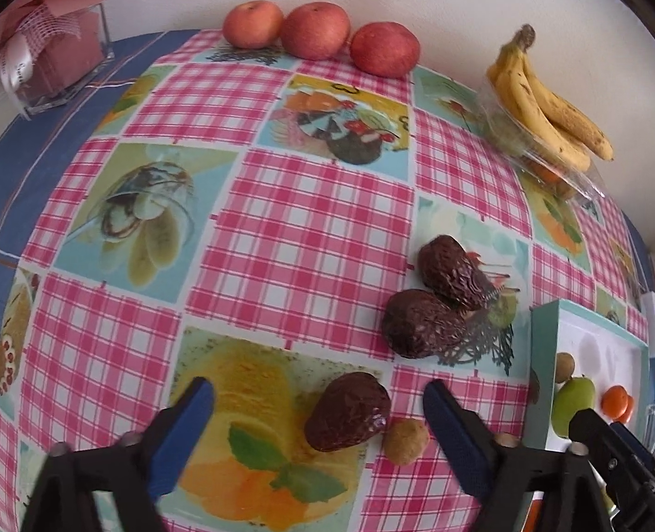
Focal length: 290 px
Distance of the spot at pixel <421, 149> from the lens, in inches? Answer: 8.5
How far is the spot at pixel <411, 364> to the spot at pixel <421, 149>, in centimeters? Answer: 16.9
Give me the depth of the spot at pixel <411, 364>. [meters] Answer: 0.153
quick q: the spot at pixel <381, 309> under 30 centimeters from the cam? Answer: yes
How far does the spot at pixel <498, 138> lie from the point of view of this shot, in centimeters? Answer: 22.7
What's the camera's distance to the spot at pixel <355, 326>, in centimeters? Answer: 15.5
